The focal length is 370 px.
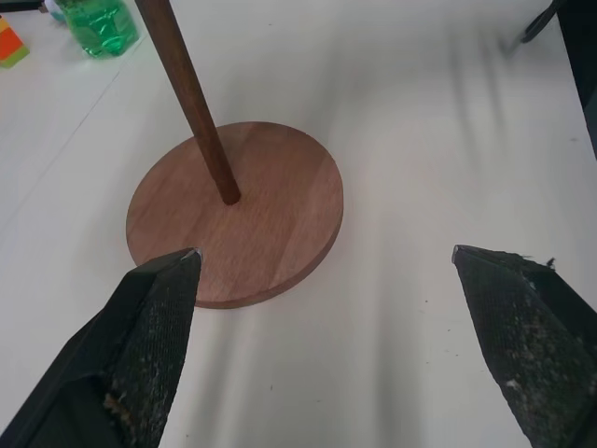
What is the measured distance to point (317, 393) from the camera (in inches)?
6.93

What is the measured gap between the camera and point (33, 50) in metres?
0.409

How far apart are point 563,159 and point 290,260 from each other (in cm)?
18.2

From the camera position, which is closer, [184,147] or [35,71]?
[184,147]

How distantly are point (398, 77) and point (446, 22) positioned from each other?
8.2 cm

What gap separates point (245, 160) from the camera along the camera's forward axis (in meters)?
0.253

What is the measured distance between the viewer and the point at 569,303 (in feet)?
0.219

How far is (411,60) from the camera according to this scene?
0.301 meters

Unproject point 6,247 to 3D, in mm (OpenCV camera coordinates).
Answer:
(-206, 16, 257)

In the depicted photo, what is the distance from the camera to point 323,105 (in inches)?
11.33

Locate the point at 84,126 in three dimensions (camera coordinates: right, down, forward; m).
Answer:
(-0.189, -0.088, 0.322)

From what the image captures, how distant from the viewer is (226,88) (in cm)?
31.8

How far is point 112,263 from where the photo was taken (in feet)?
0.773

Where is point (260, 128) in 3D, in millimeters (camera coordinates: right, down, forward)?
(-27, -71, 267)

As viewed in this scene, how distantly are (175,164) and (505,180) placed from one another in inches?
8.58

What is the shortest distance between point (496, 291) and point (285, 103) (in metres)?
0.248

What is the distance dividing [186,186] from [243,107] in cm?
9.2

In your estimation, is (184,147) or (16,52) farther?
(16,52)

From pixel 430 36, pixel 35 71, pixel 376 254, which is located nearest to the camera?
pixel 376 254

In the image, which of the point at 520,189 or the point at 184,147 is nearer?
the point at 520,189

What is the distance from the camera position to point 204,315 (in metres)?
0.207

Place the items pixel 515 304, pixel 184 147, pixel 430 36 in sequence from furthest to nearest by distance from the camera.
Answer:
1. pixel 430 36
2. pixel 184 147
3. pixel 515 304

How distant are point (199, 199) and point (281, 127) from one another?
0.259 ft
